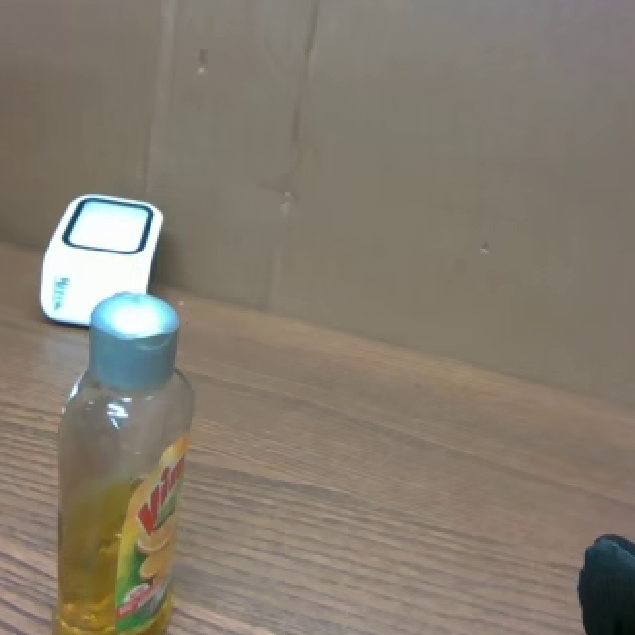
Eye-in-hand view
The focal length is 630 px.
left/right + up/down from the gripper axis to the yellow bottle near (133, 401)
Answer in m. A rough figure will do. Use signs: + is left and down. 0.05, 0.04
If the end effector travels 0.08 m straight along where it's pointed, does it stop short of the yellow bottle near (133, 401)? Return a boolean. true
